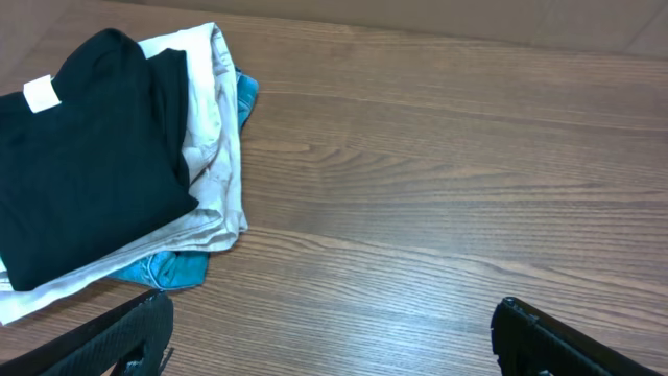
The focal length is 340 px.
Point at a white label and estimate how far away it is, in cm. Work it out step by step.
Pixel: (40, 95)
Edge pixels: (27, 99), (52, 90)
Apparent span = sqrt((52 - 27)**2 + (99 - 90)**2) = 27 px
Actual span ~ 2.7 cm
Depth = focal length * actual span / apparent span = 340 * 2.7 / 27 = 34.0 cm
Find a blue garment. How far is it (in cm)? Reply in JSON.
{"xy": [172, 269], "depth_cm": 33.2}
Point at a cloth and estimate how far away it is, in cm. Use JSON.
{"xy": [91, 188], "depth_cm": 27.4}
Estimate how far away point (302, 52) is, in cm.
53.5
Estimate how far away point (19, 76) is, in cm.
50.5
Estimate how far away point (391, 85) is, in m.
0.502
